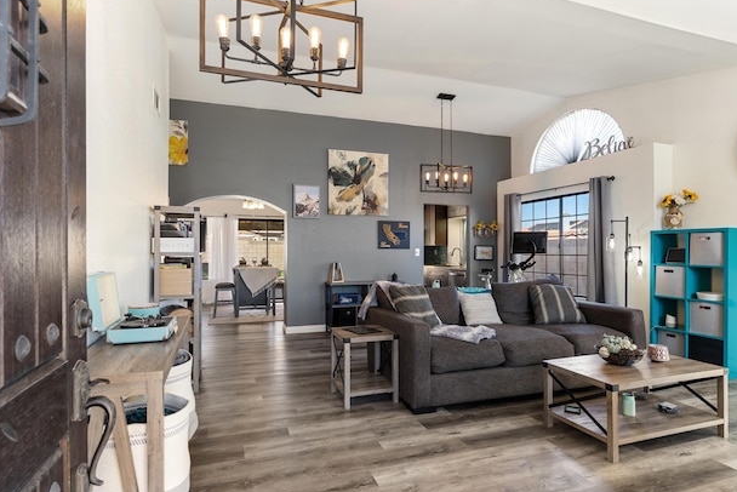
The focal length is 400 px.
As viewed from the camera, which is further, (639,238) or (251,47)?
(639,238)

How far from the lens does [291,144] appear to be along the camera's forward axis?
6289 millimetres

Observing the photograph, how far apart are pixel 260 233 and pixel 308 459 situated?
28.3 ft

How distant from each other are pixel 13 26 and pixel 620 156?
20.0ft

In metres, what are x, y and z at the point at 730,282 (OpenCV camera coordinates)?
(3.60, 0.37, 4.05)

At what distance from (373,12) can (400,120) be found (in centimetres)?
302

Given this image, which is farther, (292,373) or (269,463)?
(292,373)

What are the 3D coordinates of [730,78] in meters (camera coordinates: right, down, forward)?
(3.95, -1.83, 4.46)

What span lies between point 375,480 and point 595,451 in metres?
1.43

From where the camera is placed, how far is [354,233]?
6.59 m

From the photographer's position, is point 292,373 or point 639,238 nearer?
point 292,373

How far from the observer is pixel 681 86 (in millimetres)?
4863

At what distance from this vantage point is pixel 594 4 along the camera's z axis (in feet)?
11.4

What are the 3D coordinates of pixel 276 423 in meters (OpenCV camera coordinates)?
(-0.67, 1.30, 2.90)

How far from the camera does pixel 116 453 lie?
5.23ft

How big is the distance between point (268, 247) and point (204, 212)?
1.82 metres

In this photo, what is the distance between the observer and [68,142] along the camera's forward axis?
790 mm

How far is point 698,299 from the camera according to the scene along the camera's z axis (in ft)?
14.2

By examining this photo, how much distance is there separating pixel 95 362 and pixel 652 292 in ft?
18.0

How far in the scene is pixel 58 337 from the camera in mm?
736

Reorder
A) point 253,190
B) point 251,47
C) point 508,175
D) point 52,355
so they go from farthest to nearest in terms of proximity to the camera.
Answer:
point 508,175 → point 253,190 → point 251,47 → point 52,355

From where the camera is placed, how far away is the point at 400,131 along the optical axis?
6.89 meters

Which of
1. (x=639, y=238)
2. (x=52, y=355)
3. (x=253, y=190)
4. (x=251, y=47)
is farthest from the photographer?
(x=253, y=190)
